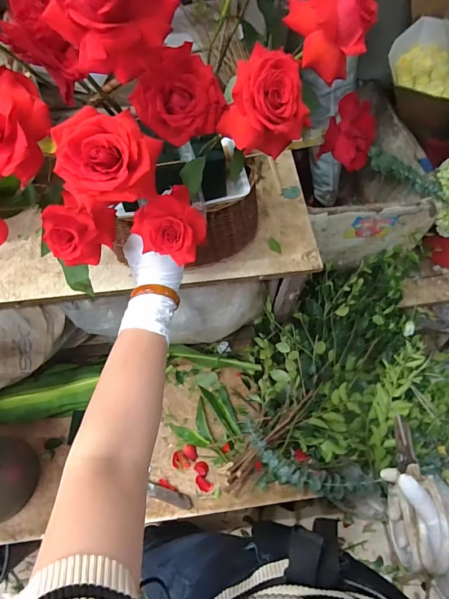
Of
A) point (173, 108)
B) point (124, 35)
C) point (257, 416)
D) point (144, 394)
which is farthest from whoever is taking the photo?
point (257, 416)

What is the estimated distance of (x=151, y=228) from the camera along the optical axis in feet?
1.247

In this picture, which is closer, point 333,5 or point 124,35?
point 124,35

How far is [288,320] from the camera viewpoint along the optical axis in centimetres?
92.4

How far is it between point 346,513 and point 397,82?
129.7 cm

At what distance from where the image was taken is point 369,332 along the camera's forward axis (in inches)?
39.29

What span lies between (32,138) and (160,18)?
139 mm

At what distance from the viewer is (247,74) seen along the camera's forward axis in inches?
11.95

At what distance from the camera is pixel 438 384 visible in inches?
39.50

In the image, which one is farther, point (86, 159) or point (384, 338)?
point (384, 338)

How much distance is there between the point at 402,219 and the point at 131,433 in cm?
80.4

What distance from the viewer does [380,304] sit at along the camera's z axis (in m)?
0.985

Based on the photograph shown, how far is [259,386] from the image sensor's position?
946 millimetres

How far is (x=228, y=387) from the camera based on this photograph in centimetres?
98.1

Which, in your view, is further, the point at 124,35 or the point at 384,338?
the point at 384,338

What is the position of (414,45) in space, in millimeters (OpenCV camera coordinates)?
(472, -629, 914)

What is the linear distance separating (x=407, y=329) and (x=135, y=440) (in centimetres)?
94.0

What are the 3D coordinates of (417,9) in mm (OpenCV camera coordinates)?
(450, -677, 861)

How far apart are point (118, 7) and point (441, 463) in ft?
3.426

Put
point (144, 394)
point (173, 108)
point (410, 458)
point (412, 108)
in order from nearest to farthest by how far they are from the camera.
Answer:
point (173, 108)
point (144, 394)
point (410, 458)
point (412, 108)

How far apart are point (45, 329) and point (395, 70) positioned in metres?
1.073

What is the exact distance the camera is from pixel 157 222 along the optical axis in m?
0.380

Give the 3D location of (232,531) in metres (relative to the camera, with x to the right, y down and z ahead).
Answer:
(0.026, 0.745, 1.187)
